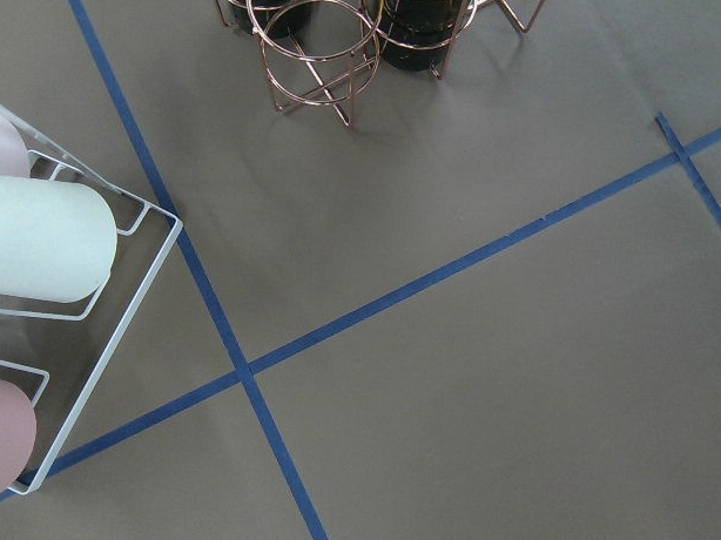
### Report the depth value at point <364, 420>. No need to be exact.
41 cm

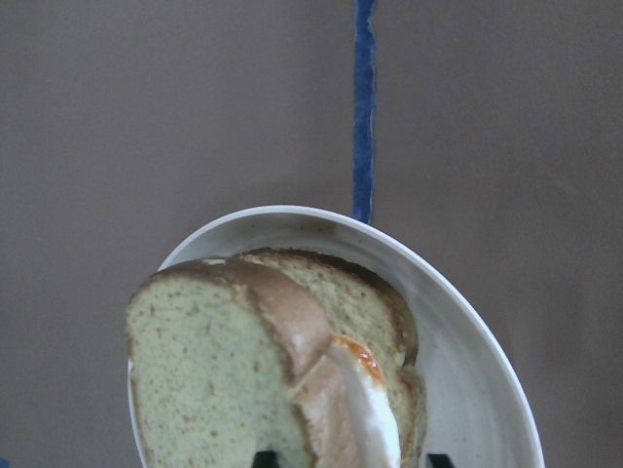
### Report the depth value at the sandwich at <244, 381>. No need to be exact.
15 cm

